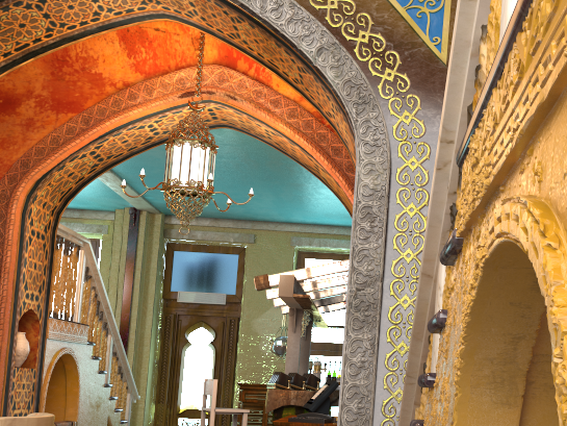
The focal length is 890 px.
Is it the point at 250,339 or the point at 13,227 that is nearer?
the point at 13,227

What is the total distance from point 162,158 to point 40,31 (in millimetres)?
5669

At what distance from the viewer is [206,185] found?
905 cm

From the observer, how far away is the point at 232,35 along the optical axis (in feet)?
25.7

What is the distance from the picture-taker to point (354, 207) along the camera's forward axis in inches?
258

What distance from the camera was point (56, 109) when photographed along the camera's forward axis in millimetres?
10381

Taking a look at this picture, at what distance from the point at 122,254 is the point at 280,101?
26.7 feet

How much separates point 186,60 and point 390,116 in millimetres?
3960

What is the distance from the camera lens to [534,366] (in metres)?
1.98

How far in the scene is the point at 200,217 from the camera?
1796cm

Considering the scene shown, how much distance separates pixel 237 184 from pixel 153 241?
11.4ft

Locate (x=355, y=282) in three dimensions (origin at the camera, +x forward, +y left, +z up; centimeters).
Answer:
(645, -51, -50)

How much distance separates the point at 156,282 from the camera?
17.6 m

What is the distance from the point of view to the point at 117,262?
17677 millimetres

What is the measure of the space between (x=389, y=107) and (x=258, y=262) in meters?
11.2

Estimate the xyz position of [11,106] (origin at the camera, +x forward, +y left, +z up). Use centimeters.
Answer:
(1042, 284, 108)

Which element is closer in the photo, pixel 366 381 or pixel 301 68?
pixel 366 381

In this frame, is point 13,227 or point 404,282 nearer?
point 404,282

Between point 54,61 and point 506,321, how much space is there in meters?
9.14

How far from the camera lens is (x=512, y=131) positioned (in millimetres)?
1457

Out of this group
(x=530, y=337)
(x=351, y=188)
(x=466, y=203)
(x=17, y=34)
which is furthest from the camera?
(x=351, y=188)

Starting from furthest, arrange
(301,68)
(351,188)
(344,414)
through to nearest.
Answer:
(351,188) > (301,68) > (344,414)

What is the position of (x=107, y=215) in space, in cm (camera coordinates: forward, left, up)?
(1812, 330, -9)
